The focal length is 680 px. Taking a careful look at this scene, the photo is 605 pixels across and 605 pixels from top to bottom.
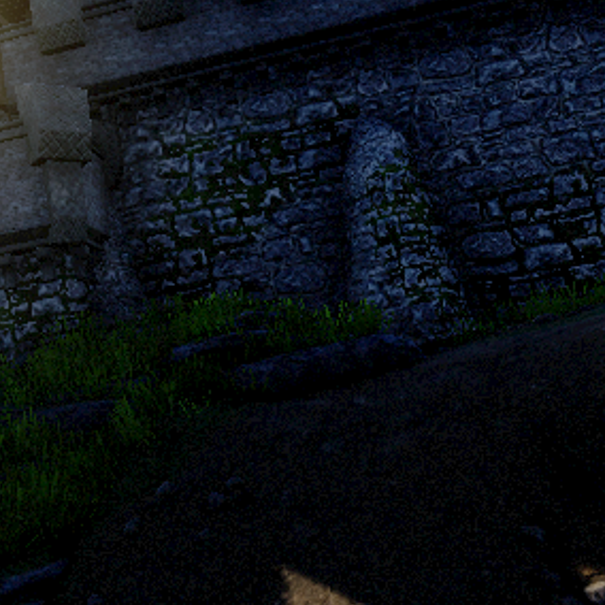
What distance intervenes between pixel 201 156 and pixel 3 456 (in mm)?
10532

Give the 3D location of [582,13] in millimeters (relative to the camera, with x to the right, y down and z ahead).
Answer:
(7171, -7653, 18635)

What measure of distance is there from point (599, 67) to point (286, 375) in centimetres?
1233

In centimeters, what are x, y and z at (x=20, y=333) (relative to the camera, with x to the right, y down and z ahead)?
(-688, 72, 1578)

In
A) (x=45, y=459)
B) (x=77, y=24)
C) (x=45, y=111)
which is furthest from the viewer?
(x=77, y=24)

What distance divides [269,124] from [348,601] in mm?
14100

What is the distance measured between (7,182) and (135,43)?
19.5ft

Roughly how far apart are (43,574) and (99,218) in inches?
427

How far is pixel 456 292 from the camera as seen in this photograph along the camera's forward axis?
56.7 feet

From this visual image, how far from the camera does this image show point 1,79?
18.6 m

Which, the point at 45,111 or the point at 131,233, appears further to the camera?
the point at 131,233

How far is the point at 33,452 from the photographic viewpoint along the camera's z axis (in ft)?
36.0

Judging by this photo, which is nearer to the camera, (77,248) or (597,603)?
(597,603)

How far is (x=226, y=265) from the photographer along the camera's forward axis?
60.8ft

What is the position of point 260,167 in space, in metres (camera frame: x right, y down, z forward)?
(-1.24, -3.81, 18.68)

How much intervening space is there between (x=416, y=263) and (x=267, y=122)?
5.81 meters

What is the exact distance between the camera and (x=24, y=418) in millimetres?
11601

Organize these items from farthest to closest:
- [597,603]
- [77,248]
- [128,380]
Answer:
[77,248] → [128,380] → [597,603]

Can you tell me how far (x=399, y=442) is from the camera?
9.49 meters

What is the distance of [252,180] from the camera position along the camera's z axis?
18.7 meters

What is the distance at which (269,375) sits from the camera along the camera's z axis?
41.1 feet

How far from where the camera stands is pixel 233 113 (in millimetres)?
18831

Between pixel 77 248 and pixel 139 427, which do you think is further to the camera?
pixel 77 248
